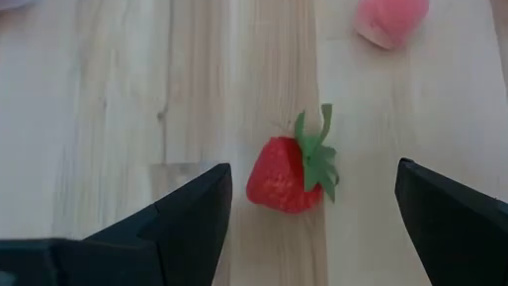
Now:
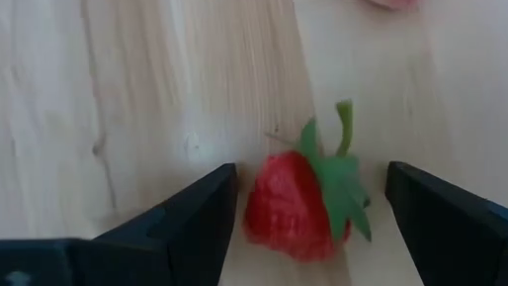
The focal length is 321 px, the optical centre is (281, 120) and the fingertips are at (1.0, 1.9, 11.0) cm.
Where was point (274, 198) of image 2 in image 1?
[269, 168]
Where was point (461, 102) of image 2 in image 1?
[427, 123]
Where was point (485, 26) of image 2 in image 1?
[453, 71]
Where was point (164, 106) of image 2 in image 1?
[213, 93]
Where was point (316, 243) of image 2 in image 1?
[294, 202]
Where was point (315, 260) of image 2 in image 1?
[295, 213]
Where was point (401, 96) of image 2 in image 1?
[383, 112]
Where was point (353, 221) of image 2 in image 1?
[324, 188]
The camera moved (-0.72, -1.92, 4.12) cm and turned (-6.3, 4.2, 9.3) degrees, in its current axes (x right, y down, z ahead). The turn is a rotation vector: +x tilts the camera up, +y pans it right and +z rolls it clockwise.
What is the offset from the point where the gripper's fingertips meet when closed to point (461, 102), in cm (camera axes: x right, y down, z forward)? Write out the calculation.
In image 1: (427, 123)
Lens distortion: small
With the camera's turn undone = (427, 123) rotated by (6.3, -4.2, -9.3) degrees = (396, 67)
Parallax in x = 396 - 461 = -65 px
Pixels from centre = 396 - 281 = 115 px
Depth = (focal length * move right - pixels from centre * move ahead) / parallax = (321 * (-0.72) - 115 * 4.12) / (-65) = (-231.12 - 473.8) / (-65) = -704.92 / (-65) = 10.8 cm
Right of the camera = (x - centre x) * depth / focal length = (461 - 281) * 10.8 / 321 = 6.1 cm
Down from the camera = (y - centre y) * depth / focal length = (102 - 120) * 10.8 / 321 = -0.6 cm
Offset = (right, down, depth) - fingertips = (6.1, -0.6, 10.8) - (1.0, 1.9, 11.0) = (5.1, -2.5, -0.2) cm
Between the fingers? no
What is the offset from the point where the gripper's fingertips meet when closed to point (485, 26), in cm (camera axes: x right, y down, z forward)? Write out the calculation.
In image 1: (453, 71)
Lens distortion: small
With the camera's turn undone = (453, 71) rotated by (6.3, -4.2, -9.3) degrees = (415, 11)
Parallax in x = 415 - 485 = -70 px
Pixels from centre = 415 - 281 = 134 px
Depth = (focal length * move right - pixels from centre * move ahead) / parallax = (321 * (-0.72) - 134 * 4.12) / (-70) = (-231.12 - 552.08) / (-70) = -783.2 / (-70) = 11.2 cm
Right of the camera = (x - centre x) * depth / focal length = (485 - 281) * 11.2 / 321 = 7.1 cm
Down from the camera = (y - centre y) * depth / focal length = (26 - 120) * 11.2 / 321 = -3.3 cm
Offset = (right, down, depth) - fingertips = (7.1, -3.3, 11.2) - (1.0, 1.9, 11.0) = (6.1, -5.2, 0.2) cm
Between the fingers? no
